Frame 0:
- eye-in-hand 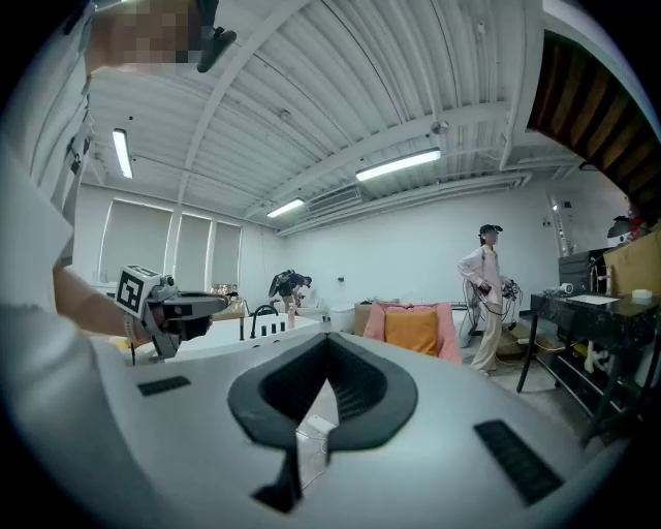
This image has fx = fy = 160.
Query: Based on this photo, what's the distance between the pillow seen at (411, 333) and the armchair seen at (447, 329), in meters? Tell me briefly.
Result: Straight line: 0.25 m.
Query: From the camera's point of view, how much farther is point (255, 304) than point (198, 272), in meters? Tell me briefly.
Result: By about 1.01 m.
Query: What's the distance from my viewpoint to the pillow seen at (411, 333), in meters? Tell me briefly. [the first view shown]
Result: Somewhere near 0.91 m.
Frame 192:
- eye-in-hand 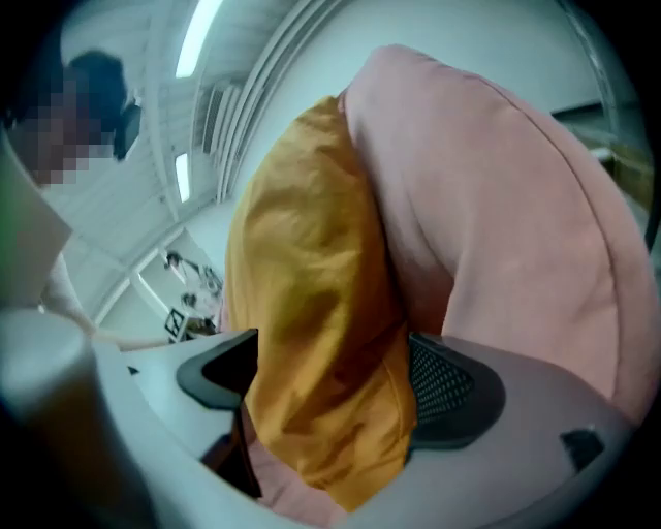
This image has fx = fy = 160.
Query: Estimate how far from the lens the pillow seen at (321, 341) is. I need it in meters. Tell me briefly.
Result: It's about 0.10 m away.
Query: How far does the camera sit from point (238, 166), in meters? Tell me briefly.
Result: Roughly 2.85 m.
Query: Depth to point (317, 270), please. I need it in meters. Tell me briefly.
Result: 0.11 m, roughly.
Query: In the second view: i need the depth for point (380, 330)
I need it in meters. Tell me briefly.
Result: About 0.11 m.
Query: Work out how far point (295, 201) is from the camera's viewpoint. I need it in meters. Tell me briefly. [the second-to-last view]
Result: The camera is 2.95 m from point (295, 201).
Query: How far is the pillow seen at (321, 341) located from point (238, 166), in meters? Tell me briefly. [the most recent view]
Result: Close to 4.00 m.
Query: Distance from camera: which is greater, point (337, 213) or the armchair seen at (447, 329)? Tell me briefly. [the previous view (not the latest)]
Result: That's point (337, 213).
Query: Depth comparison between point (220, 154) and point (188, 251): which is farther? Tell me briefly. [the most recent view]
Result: Point (188, 251), it's more distant.
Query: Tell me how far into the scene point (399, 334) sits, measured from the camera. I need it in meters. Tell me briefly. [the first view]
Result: 0.95 m.
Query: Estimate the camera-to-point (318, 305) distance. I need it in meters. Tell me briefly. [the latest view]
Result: Depth: 0.11 m.
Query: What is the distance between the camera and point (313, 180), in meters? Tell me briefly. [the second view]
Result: 0.12 m, roughly.
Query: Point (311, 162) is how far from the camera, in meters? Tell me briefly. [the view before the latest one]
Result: It's roughly 2.29 m from the lens.
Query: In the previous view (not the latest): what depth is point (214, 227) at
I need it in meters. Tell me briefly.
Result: It's 3.51 m away.
